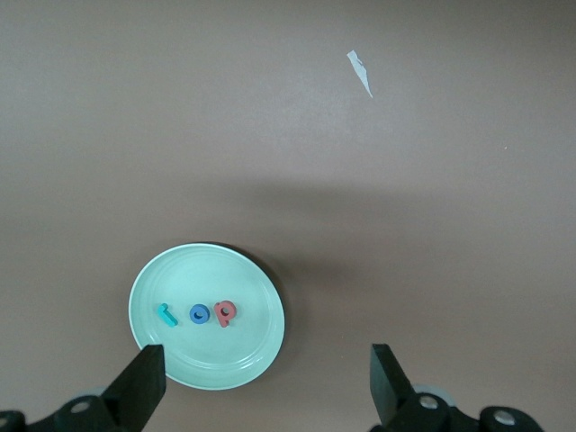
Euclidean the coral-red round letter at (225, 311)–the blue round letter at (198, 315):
3.7 cm.
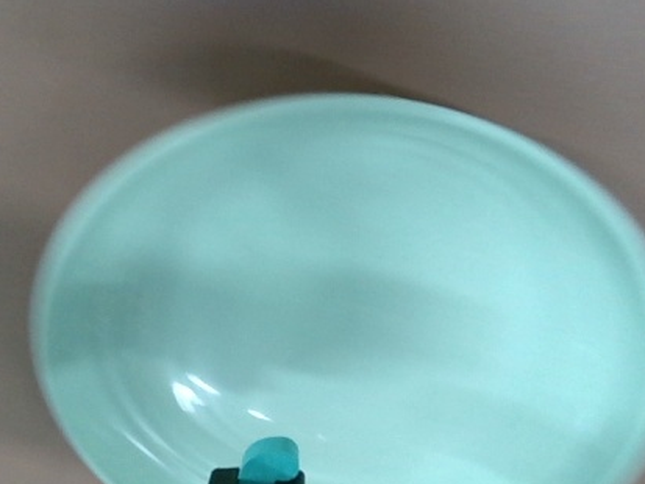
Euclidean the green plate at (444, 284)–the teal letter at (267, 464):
8.1 cm.
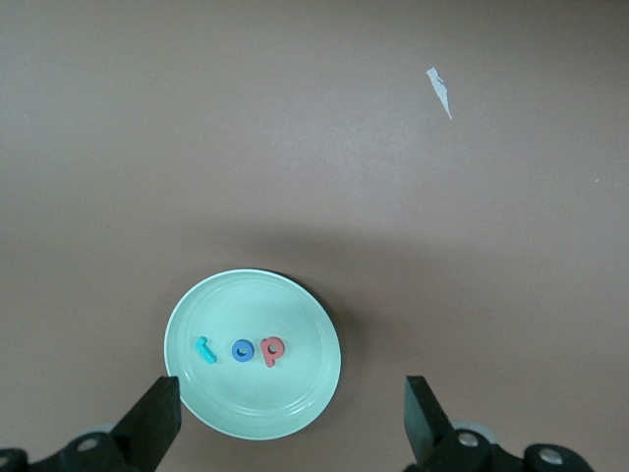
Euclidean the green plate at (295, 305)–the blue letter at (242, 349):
8.4 cm.
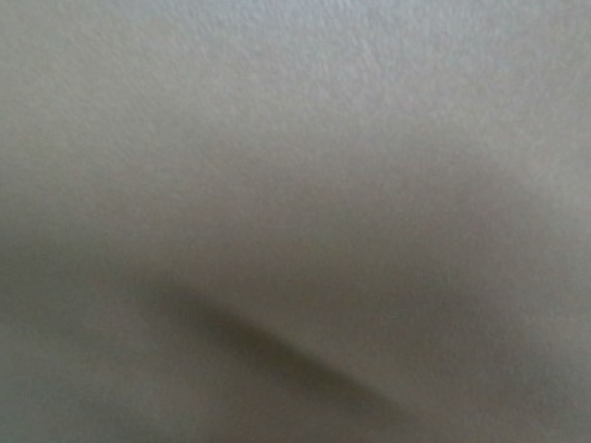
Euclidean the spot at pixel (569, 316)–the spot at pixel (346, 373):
4.9 cm.
